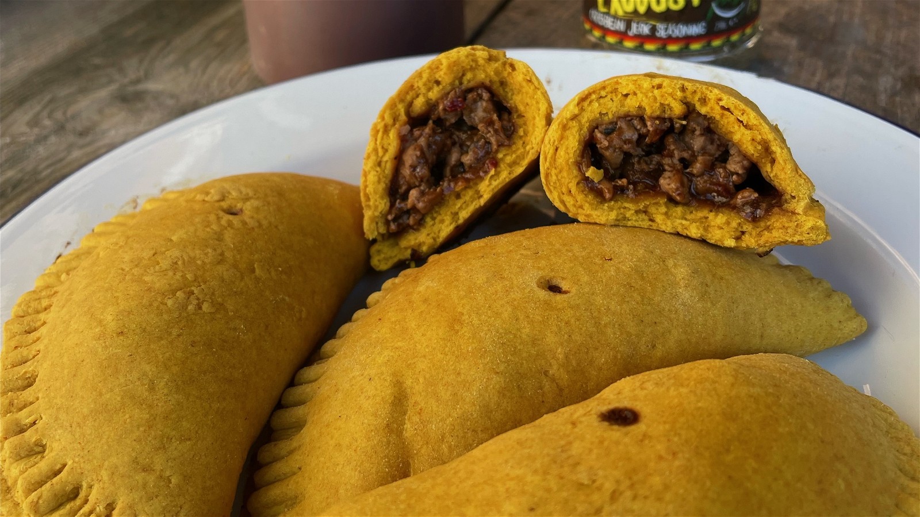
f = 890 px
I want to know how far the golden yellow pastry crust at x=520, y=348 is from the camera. about 20.0 centimetres
